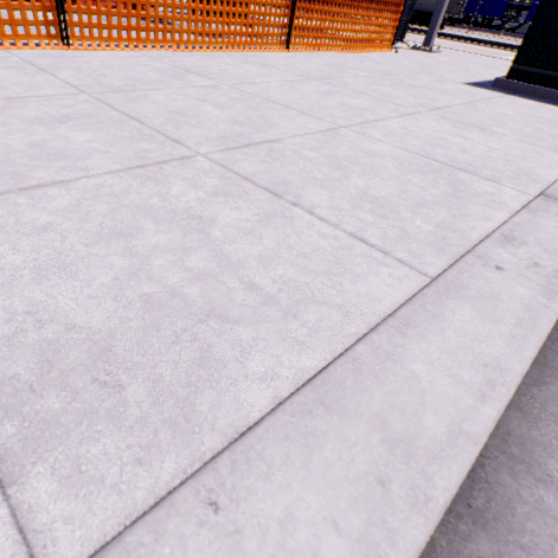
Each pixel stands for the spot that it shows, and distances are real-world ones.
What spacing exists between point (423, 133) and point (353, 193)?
1.49 meters

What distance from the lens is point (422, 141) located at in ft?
8.98

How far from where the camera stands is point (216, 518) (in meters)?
0.59

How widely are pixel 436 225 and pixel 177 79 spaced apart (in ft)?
8.61

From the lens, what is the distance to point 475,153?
269cm

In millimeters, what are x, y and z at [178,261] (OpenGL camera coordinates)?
(-317, 55, -1153)

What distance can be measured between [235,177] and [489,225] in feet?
3.74

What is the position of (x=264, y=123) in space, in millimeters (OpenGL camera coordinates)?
(-106, 1019, -2519)

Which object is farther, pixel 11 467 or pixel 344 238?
pixel 344 238

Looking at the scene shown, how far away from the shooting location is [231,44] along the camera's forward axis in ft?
16.4

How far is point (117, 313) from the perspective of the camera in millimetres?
930

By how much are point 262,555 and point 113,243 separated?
0.95m

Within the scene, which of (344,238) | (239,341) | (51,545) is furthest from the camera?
(344,238)

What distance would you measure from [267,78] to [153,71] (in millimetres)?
1115

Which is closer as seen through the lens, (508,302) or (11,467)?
(11,467)

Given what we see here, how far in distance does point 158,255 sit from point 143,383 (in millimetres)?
488

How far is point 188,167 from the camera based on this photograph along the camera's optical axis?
175cm

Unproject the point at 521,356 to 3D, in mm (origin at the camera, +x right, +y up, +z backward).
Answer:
(622, -201, -1048)

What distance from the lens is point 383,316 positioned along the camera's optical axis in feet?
3.66

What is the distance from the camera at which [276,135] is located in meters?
2.35

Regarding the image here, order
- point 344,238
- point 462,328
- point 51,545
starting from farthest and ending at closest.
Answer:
point 344,238 → point 462,328 → point 51,545

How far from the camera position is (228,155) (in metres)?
1.95
